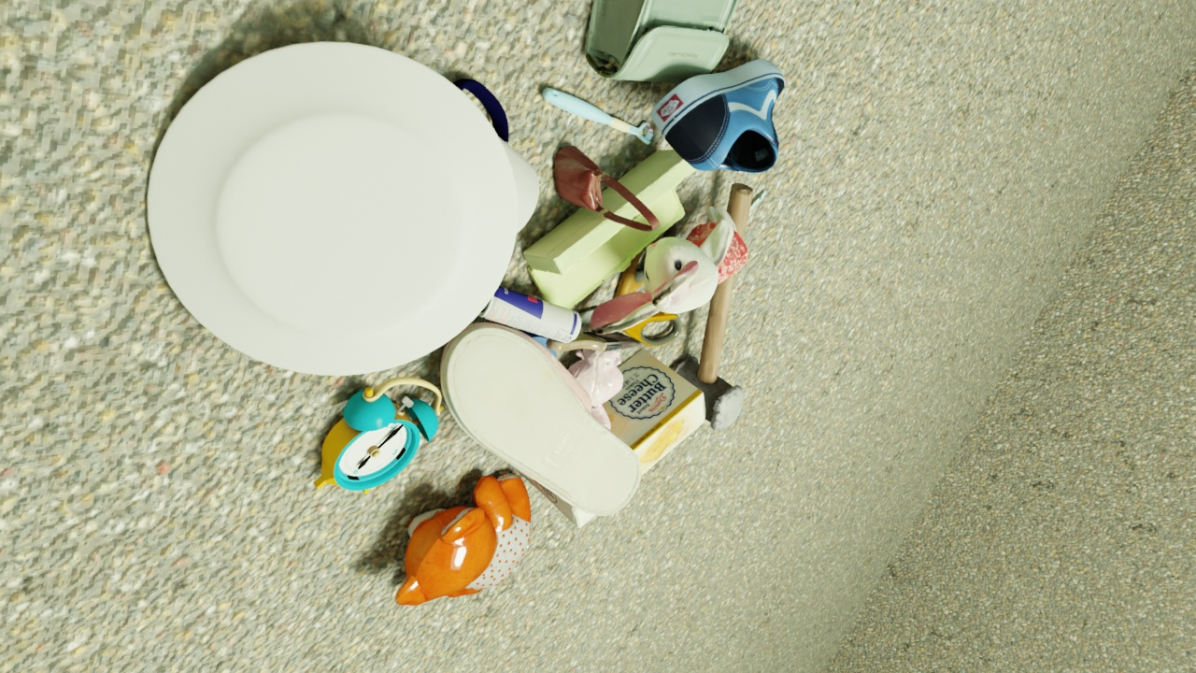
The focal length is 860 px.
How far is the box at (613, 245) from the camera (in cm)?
83.7
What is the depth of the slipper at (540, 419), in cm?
85.4
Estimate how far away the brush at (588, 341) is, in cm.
88.7
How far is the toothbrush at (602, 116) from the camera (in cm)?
77.3
